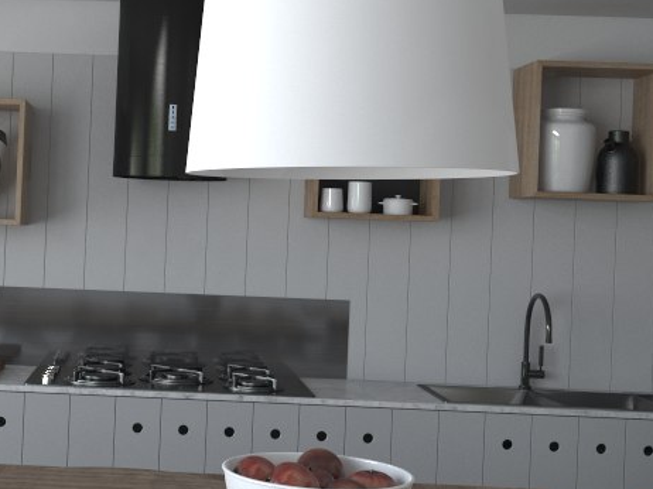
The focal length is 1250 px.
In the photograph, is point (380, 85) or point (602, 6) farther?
point (602, 6)

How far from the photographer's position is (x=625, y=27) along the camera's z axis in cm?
494

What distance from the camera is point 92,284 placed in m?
4.67

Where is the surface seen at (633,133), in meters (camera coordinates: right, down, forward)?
(1.12, -0.42, 4.92)

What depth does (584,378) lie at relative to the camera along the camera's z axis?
493 cm

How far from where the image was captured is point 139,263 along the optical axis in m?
4.70

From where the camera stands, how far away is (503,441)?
4435mm

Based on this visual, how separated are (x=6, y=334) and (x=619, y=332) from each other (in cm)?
230

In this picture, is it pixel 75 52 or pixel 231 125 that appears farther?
pixel 75 52

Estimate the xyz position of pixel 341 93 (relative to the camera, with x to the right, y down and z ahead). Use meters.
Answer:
(0.02, -0.18, 1.55)

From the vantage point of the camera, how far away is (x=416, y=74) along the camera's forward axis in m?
1.57

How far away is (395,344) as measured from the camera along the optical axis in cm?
483

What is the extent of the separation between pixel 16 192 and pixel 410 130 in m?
3.03

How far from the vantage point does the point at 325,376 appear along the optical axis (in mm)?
4798

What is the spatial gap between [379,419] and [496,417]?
0.38m

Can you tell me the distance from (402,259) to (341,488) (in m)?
2.83

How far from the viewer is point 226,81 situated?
5.32 feet

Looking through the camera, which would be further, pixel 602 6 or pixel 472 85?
pixel 602 6

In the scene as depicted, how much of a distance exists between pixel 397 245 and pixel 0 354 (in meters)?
1.56

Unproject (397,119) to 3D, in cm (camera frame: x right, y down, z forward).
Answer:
(8, -15, 155)

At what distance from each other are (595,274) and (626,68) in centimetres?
79
